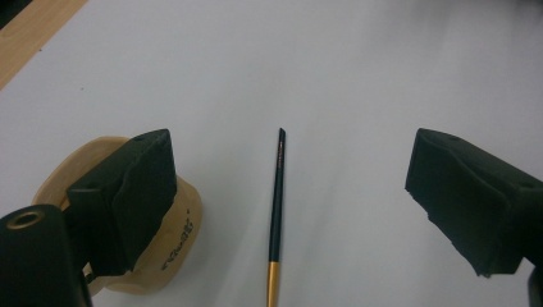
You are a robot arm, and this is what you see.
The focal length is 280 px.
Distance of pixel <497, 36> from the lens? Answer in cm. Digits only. 27.8
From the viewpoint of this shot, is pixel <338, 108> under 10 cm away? No.
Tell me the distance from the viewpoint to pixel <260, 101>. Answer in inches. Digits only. 10.2
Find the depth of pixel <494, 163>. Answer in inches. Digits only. 2.8
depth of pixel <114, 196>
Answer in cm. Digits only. 6.4
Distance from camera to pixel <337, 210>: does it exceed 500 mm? No.
